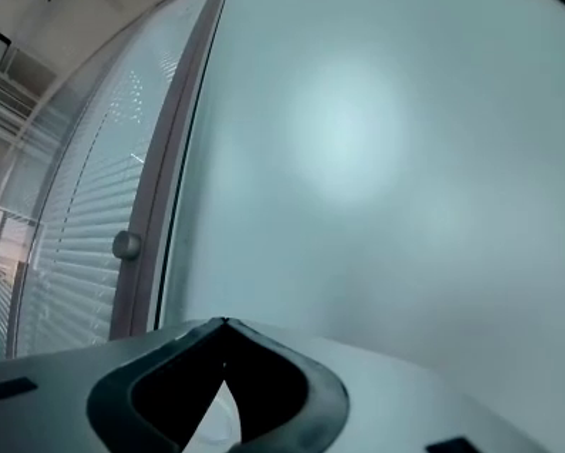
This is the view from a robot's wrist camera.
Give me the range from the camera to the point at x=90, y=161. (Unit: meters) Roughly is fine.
0.30 meters.
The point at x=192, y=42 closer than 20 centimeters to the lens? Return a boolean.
False
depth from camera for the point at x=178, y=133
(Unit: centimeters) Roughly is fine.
24 centimeters.
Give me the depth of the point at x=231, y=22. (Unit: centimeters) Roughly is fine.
34 centimeters.
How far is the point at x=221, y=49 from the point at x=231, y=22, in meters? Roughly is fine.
0.12 meters.
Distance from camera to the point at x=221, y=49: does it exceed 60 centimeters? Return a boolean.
False
